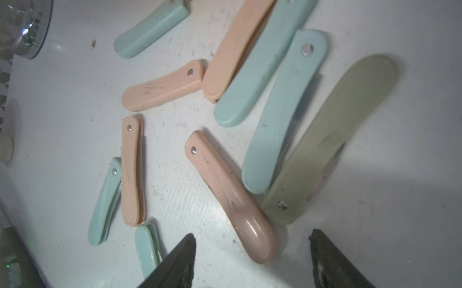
[request] fingertips to the glossy pink knife, forward component along the tool axis only?
[reply] That'd be 0.02 m.
[request] Based on the hand-eye camera, up or down to aim at the glossy pink knife?
[reply] Up, toward the glossy pink knife.
